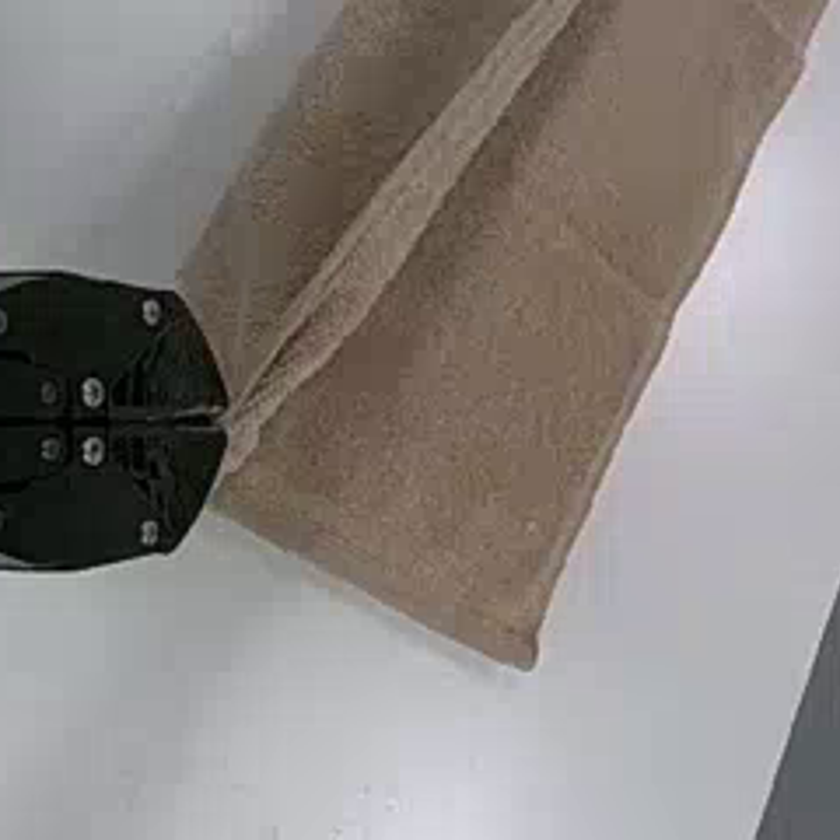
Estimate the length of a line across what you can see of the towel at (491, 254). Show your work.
True span ≈ 21.4 cm
Opposite edges: (257, 150), (666, 333)
Span in pixels = √((666 − 257)² + (333 − 150)²) = 448 px
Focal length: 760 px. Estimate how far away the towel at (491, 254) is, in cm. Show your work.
Distance from the camera = focal length × true span ÷ span in pixels = 760 × 21.4 ÷ 448 = 36.3 cm
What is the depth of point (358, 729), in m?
0.310
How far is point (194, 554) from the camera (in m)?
0.285
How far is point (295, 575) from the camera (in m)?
0.302
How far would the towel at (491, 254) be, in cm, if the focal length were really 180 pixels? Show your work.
Distance from the camera = focal length × true span ÷ span in pixels = 180 × 21.4 ÷ 448 = 8.6 cm
